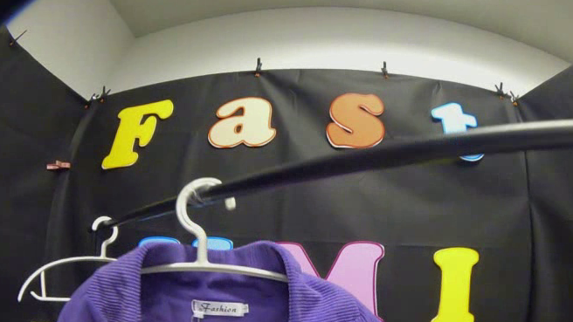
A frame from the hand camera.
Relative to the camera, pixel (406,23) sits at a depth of 156.0 cm.
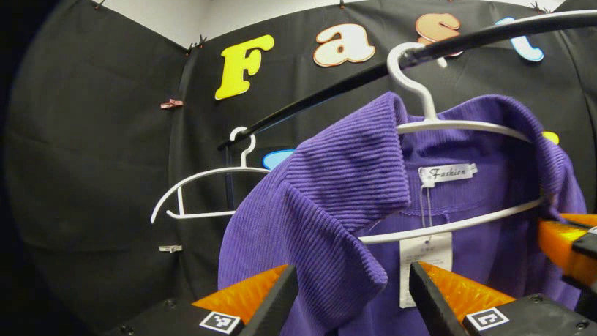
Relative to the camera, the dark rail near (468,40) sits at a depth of 12.4 cm.
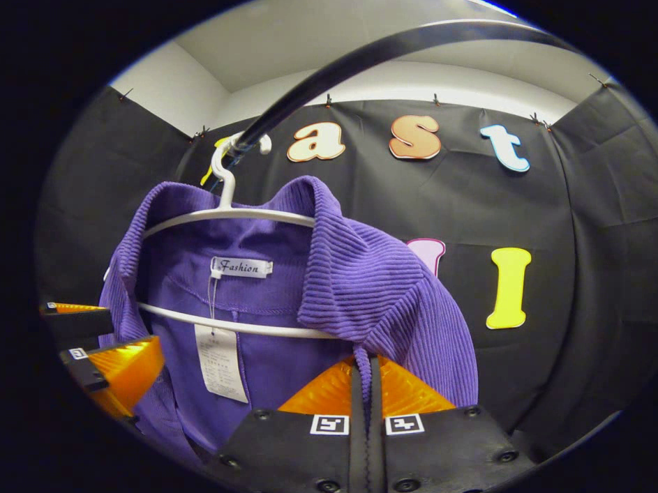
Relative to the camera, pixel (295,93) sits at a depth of 10.6 cm.
